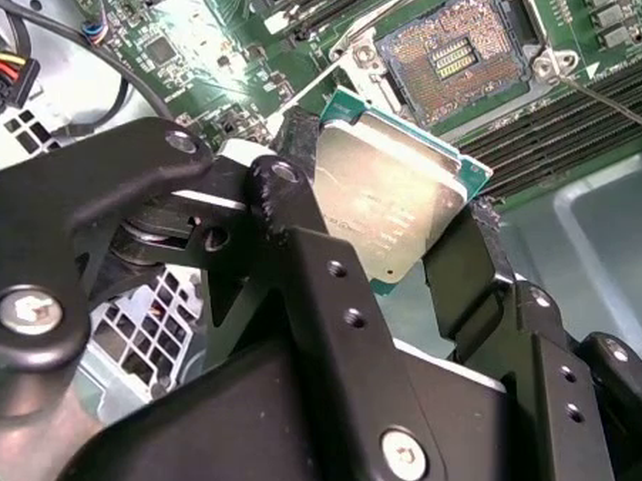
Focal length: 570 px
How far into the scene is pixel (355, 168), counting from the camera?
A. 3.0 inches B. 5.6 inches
B
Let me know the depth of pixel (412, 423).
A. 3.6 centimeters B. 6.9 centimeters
B
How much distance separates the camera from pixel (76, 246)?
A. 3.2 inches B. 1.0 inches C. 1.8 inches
A
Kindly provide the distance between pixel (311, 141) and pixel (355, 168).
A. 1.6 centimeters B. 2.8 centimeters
A
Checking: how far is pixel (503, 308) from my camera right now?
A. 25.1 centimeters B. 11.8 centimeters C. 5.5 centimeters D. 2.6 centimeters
B
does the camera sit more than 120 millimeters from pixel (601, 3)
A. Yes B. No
A
